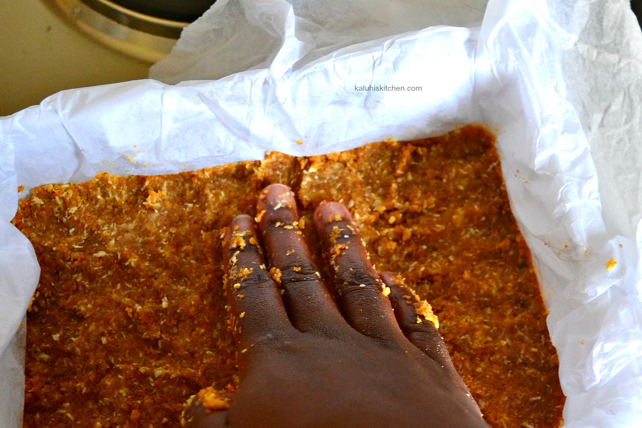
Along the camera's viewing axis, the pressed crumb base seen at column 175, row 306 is 414 millimeters out.
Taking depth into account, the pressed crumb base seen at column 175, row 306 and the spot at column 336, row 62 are 126 millimeters apart.
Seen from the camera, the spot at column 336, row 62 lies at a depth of 426 millimeters.
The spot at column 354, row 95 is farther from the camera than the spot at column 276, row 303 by 63 millimeters.
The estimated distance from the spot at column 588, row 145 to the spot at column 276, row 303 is 151 millimeters.
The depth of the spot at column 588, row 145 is 419 millimeters.
